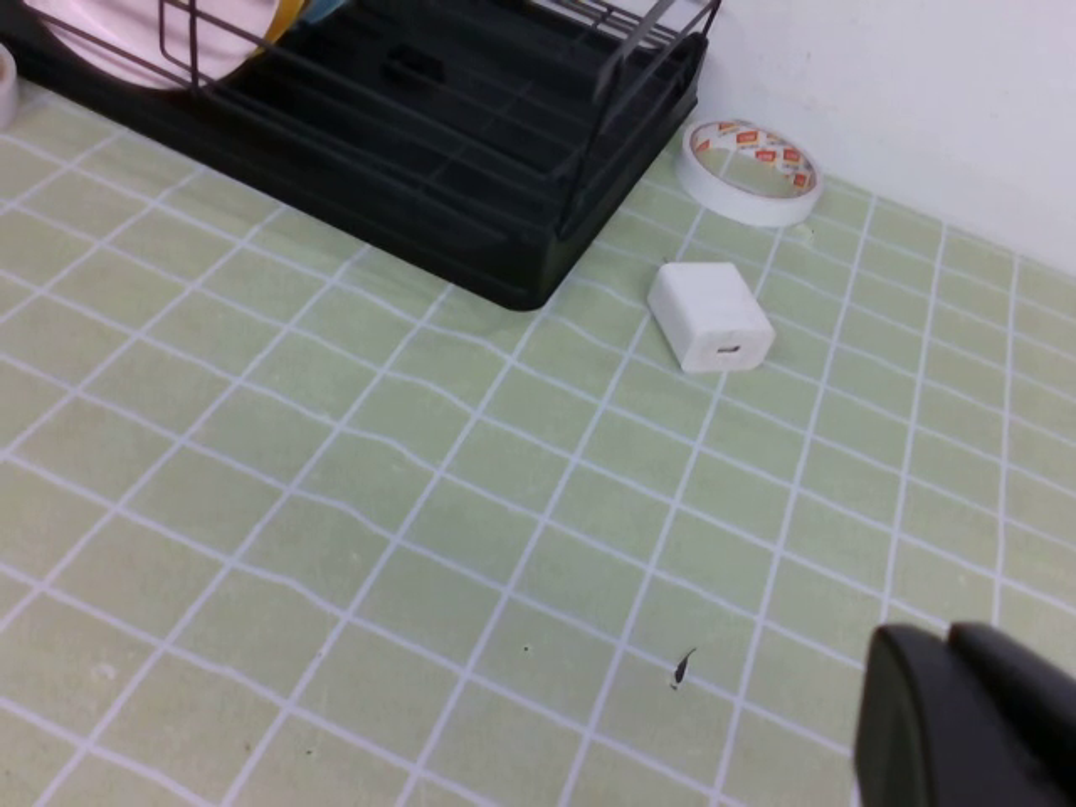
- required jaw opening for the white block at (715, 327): 1.9 in.
